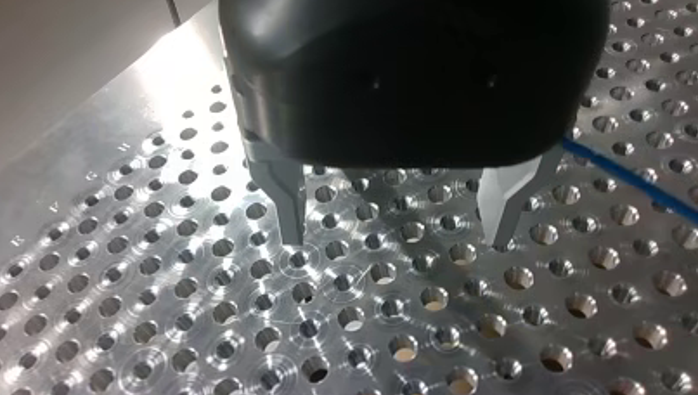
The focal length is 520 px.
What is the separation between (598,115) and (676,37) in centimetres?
6.2

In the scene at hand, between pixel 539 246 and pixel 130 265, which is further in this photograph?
pixel 130 265

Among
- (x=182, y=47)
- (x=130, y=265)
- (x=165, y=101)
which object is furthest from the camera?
(x=182, y=47)

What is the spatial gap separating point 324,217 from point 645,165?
0.120 metres

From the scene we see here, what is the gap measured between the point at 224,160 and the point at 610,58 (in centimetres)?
17.5

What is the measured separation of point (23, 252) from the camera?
21.8cm

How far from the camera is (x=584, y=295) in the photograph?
16.5cm

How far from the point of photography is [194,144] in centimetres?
24.3

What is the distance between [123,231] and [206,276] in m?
0.047

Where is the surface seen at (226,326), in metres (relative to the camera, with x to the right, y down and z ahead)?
(-0.042, 0.044, 0.180)

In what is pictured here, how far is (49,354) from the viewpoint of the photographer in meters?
0.185

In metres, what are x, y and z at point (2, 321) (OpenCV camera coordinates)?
(-0.130, 0.047, 0.198)

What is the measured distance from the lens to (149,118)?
0.260 metres

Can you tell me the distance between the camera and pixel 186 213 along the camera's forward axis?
217 mm

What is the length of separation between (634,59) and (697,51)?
1.06 inches

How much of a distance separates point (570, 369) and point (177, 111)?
20.6cm

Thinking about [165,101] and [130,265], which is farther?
[165,101]

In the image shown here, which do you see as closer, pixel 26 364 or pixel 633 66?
pixel 26 364

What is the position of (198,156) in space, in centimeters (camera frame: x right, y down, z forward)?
(-6.8, -1.8, 23.8)

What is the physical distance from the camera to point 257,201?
21.4cm

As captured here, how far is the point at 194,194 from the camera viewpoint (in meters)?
0.223

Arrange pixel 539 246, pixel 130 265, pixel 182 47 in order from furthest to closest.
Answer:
pixel 182 47 → pixel 130 265 → pixel 539 246

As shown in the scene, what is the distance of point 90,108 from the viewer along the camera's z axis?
27.4 cm
